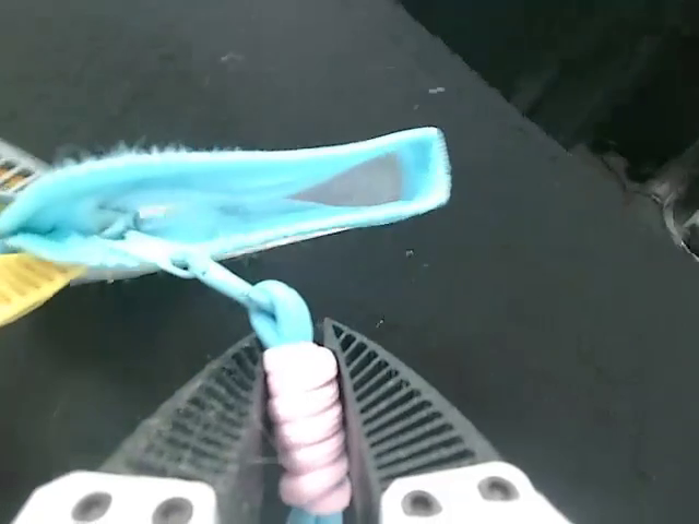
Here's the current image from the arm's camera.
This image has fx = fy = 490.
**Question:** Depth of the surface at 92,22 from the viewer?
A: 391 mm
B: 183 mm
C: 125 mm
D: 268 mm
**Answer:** A

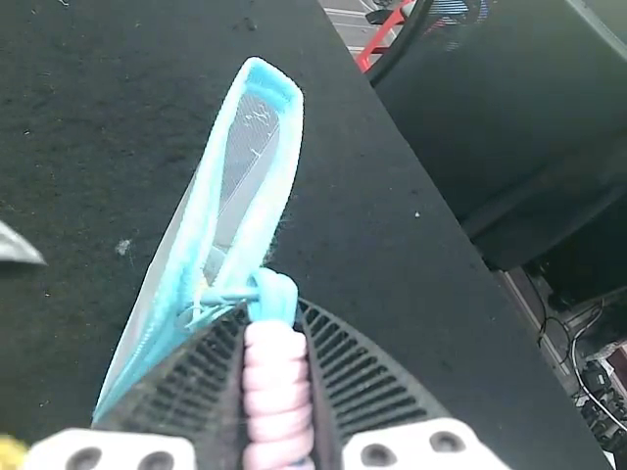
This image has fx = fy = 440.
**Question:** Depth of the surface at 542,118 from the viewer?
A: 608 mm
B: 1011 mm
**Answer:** A

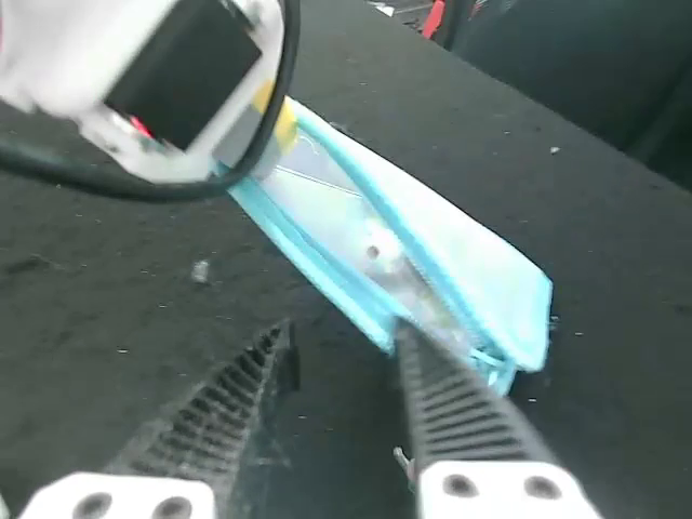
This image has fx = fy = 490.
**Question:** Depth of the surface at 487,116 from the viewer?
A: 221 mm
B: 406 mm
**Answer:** B

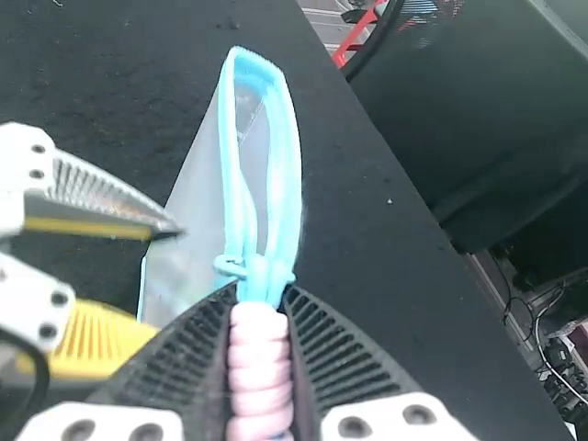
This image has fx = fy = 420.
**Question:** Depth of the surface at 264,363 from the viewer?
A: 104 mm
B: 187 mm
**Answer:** A

